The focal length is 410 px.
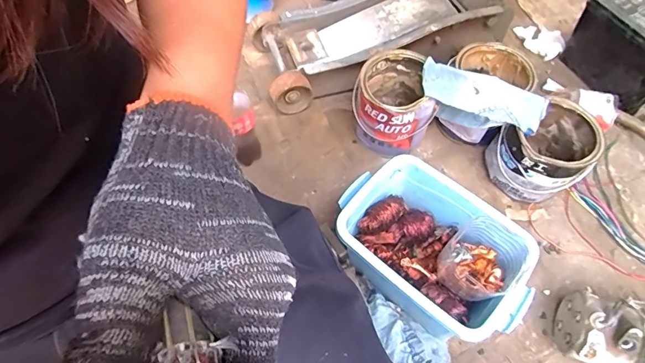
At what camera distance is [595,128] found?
2.338ft

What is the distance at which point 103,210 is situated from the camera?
0.479 feet

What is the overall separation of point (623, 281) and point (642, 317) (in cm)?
13.9

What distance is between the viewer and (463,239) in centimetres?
67.5

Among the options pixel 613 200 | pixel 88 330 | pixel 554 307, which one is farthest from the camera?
pixel 613 200

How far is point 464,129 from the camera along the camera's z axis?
0.843 m

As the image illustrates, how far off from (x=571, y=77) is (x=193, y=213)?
3.442ft

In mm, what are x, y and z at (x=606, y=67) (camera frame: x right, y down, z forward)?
(623, -249, 889)

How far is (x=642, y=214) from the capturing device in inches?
30.40

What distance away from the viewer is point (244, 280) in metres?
0.146

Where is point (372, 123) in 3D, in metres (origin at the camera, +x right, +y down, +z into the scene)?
(0.097, -0.114, 0.795)

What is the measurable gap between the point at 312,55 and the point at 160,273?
0.857 meters

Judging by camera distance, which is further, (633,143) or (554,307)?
(633,143)

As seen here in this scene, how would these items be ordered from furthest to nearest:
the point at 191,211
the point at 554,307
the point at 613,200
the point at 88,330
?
the point at 613,200
the point at 554,307
the point at 191,211
the point at 88,330

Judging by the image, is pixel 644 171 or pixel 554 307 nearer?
pixel 554 307

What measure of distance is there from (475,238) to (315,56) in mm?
537

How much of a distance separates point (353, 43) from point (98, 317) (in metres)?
0.890

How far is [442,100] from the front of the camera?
75.3cm

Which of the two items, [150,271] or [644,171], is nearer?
[150,271]

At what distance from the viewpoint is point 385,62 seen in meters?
0.839

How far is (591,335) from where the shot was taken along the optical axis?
0.568 m

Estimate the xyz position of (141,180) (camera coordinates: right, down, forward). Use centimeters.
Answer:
(-6.7, -0.1, 15.0)

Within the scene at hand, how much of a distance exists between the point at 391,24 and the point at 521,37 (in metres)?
0.377
